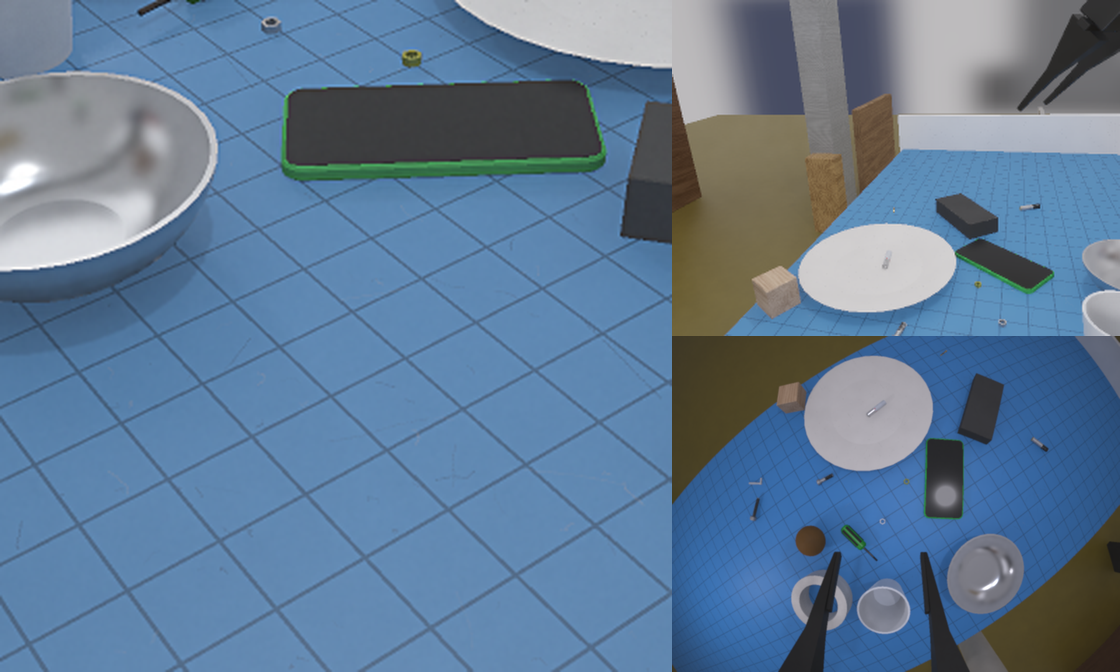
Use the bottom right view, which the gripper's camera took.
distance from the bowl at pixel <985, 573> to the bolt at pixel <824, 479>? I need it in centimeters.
It's about 35.8 cm.
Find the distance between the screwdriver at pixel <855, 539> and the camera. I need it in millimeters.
That's 410 mm.
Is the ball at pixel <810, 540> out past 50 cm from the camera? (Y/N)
N.
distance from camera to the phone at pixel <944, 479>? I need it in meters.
0.420 m or so.
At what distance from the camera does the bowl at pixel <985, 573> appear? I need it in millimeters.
Roughly 413 mm from the viewpoint.
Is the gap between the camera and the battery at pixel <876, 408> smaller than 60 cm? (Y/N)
Y.
